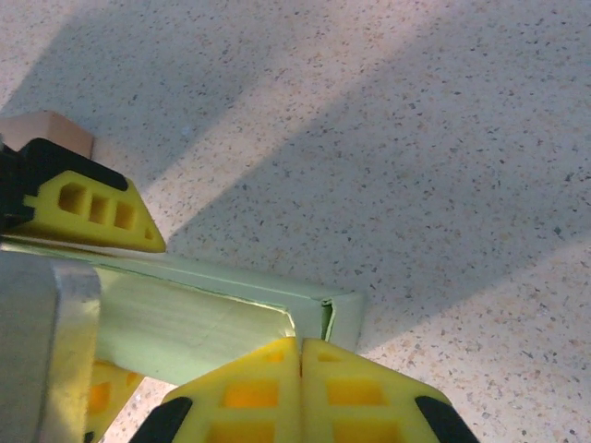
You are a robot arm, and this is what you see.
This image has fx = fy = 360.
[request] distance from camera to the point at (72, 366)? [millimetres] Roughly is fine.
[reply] 61
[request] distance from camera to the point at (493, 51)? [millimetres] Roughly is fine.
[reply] 228
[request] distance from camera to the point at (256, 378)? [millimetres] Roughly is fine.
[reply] 71
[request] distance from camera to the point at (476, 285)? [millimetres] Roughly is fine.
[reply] 200
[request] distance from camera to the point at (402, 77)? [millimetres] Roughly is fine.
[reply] 241
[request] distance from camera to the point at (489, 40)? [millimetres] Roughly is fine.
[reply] 231
